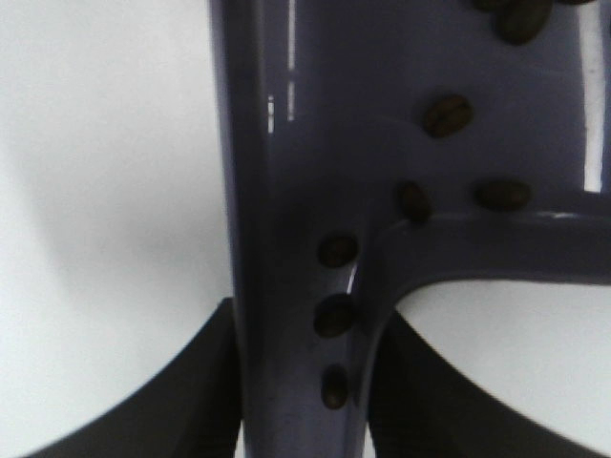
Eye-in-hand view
3D dist the spot at pixel (39,147) to the spot at pixel (73,239): 1 inch
lens-to-spot at pixel (136,354) distance: 5 inches
d(the spot at pixel (123,225), the spot at pixel (154,34)): 2 inches
measured depth of the spot at pixel (39,147): 4 inches
the spot at pixel (154,34) depth (from camera): 4 inches
the spot at pixel (73,239) camera depth: 4 inches
camera depth of the spot at pixel (123,225): 4 inches
lens-to-spot at pixel (175,243) distance: 4 inches
